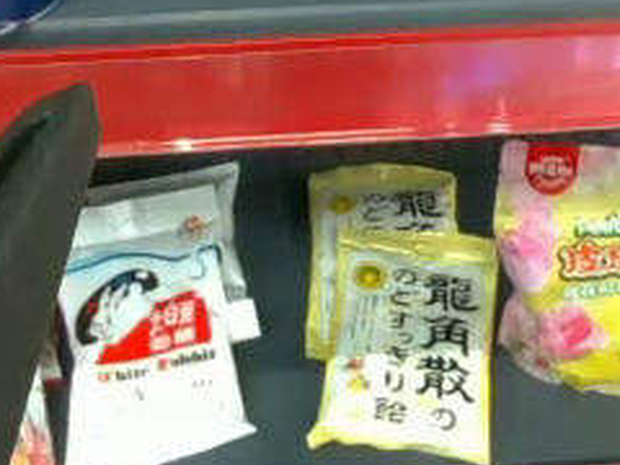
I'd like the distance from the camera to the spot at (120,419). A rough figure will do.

I'd estimate 66cm.

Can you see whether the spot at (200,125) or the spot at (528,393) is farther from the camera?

I'd go with the spot at (528,393).

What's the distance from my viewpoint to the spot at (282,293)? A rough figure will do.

The camera is 74cm from the spot at (282,293).

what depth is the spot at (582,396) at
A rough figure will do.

The camera is 67cm from the spot at (582,396).

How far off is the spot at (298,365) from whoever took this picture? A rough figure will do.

That's 70cm.

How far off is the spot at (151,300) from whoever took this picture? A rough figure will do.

The depth is 69cm.

